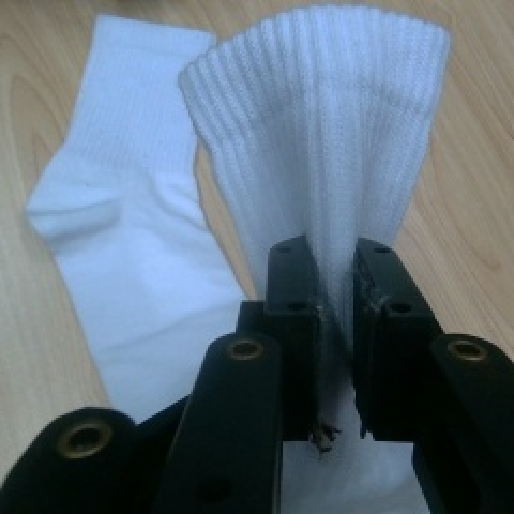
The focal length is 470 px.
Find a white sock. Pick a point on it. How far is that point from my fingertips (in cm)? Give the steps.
Where the fingertips would meet: pixel (318, 283), depth ≈ 11.2 cm
White sock: pixel (114, 208), depth ≈ 24.8 cm
Ahead = object depth - fingertip depth = 24.8 - 11.2 = 13.6 cm
Right of the fingertips ≈ -9.8 cm
Down from the fingertips ≈ -3.2 cm
Straight-line distance = √(ahead² + right² + down²) = √(13.6² + (-9.8)² + (-3.2)²) = 17.1 cm
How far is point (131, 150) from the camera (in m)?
0.259
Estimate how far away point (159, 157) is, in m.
0.261
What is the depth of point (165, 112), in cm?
26.9
